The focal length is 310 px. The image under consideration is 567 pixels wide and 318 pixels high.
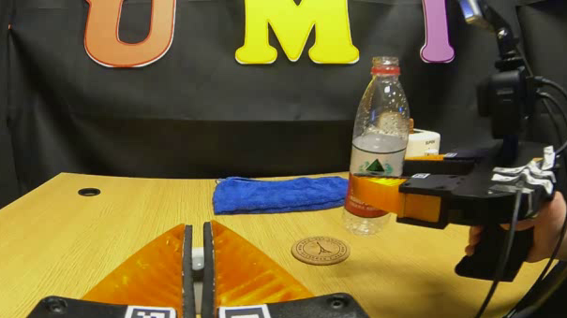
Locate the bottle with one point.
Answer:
[378, 136]

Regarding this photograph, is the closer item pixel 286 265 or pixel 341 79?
pixel 286 265

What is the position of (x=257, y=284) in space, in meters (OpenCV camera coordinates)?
(-0.006, 0.054, 0.102)

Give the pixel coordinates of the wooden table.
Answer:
(25, 256)

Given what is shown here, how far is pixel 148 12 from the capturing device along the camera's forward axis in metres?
0.59

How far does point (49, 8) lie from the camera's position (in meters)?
0.51

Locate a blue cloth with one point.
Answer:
(279, 195)

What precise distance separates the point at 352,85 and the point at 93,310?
2.417ft

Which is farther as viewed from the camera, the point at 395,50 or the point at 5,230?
the point at 395,50

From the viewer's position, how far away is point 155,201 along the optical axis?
533 mm

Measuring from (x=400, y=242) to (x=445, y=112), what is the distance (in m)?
0.53

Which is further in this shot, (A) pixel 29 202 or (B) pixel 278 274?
(A) pixel 29 202

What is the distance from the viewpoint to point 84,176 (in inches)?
23.26

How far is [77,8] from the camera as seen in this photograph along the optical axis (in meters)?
0.54

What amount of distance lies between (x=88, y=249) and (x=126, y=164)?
0.38 m

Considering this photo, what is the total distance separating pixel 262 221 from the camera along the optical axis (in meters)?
0.51

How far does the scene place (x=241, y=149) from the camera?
2.277 feet

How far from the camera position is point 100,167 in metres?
0.65

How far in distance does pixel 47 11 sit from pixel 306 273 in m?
0.90

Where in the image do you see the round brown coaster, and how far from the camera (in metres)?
(320,250), 0.417 metres

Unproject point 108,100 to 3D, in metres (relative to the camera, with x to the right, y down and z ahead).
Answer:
(-0.413, -0.148, 0.600)
